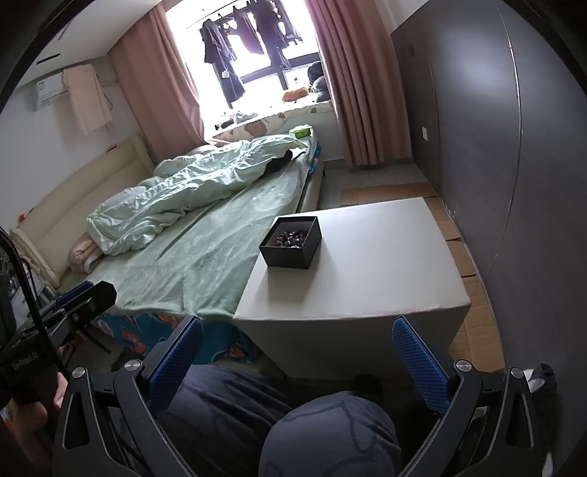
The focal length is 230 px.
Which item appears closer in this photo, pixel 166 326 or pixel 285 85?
pixel 166 326

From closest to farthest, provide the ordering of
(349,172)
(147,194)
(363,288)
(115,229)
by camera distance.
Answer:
(363,288) < (115,229) < (147,194) < (349,172)

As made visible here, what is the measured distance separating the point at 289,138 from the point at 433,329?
1.074m

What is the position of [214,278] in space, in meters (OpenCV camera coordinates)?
(-0.207, 0.063, 0.542)

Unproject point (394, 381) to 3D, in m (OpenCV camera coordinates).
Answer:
(0.283, 0.370, 0.532)

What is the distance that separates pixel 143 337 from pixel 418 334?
0.875 m

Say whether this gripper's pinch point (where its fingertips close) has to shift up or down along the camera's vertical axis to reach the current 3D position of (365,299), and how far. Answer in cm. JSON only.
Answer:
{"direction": "down", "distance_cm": 4.4}

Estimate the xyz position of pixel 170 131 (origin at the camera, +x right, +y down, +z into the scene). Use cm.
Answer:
(-129.0, -124.1, 181.2)

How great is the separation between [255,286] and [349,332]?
21.9cm

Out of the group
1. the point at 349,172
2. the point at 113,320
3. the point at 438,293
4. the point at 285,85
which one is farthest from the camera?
the point at 285,85

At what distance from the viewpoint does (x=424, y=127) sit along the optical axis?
3.856ft

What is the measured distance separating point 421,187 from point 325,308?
4.579ft

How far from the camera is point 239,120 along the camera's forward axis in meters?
2.043

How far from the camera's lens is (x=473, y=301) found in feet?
2.236

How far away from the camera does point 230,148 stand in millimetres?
1409

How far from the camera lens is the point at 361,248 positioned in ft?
1.566

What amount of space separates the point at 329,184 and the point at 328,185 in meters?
0.012

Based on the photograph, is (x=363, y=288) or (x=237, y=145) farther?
(x=237, y=145)

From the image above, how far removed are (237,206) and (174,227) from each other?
33.2cm

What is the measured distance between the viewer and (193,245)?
27.81 inches

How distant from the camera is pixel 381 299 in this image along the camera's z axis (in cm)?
36.2

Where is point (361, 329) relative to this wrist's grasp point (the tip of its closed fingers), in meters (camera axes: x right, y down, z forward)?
(0.113, 0.097, 0.239)

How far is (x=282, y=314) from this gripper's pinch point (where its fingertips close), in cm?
28.2

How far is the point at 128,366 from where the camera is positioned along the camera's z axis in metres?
0.061

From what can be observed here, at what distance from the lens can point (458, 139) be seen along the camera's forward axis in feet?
2.483

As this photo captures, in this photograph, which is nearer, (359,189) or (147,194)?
(147,194)

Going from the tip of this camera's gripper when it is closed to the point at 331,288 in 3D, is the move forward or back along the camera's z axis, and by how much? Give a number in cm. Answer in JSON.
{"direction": "forward", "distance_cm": 28.7}
